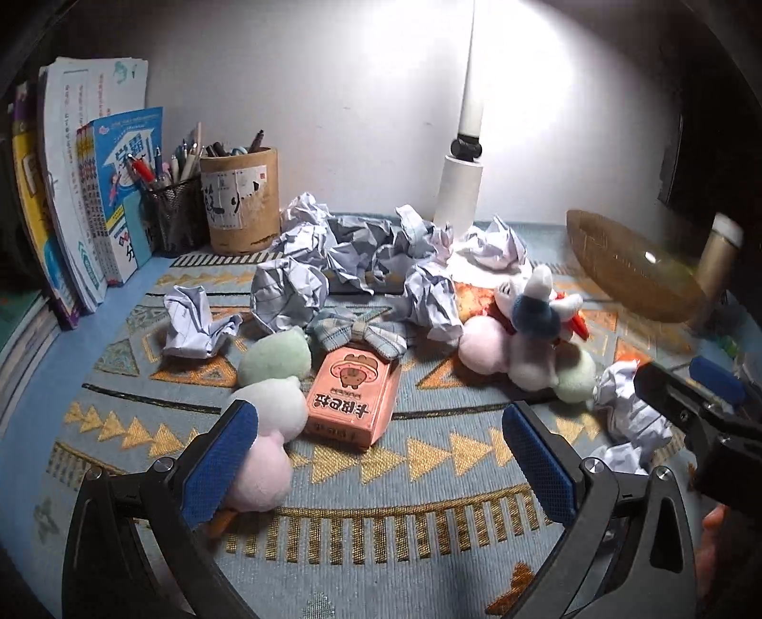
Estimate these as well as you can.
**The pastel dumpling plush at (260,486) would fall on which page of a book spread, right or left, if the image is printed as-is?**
left

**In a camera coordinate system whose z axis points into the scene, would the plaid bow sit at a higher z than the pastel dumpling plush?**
yes

